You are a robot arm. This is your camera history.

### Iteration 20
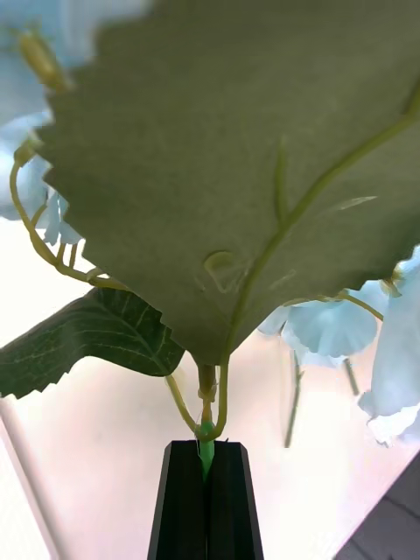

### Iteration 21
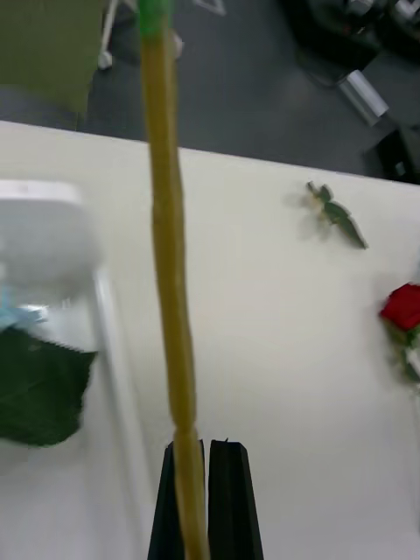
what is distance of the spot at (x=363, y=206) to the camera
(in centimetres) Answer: 61.0
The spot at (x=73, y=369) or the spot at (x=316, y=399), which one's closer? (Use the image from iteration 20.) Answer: spot at (x=73, y=369)
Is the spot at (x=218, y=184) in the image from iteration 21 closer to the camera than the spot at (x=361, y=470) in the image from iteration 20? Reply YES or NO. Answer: YES
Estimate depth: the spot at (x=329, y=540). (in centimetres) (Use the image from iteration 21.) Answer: 35.0
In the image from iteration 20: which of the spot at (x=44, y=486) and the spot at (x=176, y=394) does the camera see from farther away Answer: spot at (x=176, y=394)
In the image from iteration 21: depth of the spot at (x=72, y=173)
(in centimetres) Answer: 36.6
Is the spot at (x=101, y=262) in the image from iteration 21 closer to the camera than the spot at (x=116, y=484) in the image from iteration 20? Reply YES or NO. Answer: YES
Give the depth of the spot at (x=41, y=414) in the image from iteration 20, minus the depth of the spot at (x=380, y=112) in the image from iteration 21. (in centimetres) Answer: -200.6
